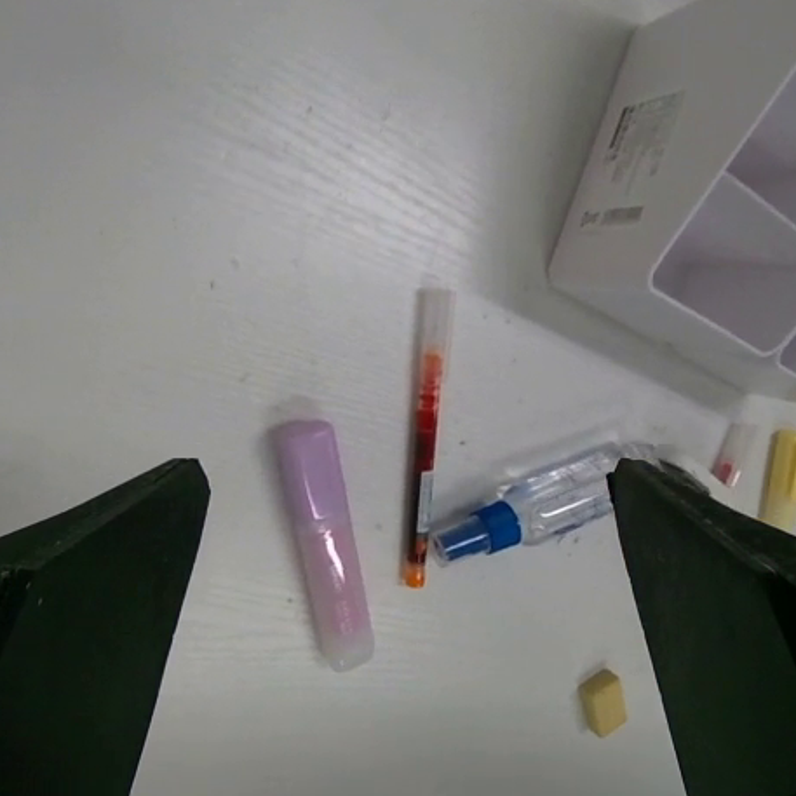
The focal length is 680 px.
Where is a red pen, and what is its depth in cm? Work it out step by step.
Location: (436, 302)
Edge pixels: (408, 585), (438, 289)
Span in the image = √((438 - 408)² + (585 - 289)²) = 298 px
Physical span ≈ 14.0 cm
Depth = focal length · physical span / span in the image = 680 · 14.0 / 298 = 31.9 cm
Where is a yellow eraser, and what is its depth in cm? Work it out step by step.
Location: (601, 694)
Edge pixels: (596, 675), (611, 732)
Span in the image = √((611 - 596)² + (732 - 675)²) = 59 px
Physical span ≈ 3.6 cm
Depth = focal length · physical span / span in the image = 680 · 3.6 / 59 = 41.5 cm
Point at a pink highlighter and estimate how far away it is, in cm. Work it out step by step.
Location: (312, 476)
Edge pixels: (300, 549), (353, 539)
Span in the image = √((353 - 300)² + (549 - 539)²) = 54 px
Physical span ≈ 2.3 cm
Depth = focal length · physical span / span in the image = 680 · 2.3 / 54 = 29.0 cm
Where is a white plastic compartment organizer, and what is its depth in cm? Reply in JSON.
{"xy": [775, 218], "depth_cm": 28.2}
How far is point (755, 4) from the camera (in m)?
0.271
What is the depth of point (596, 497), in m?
0.342
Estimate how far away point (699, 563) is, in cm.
10.4
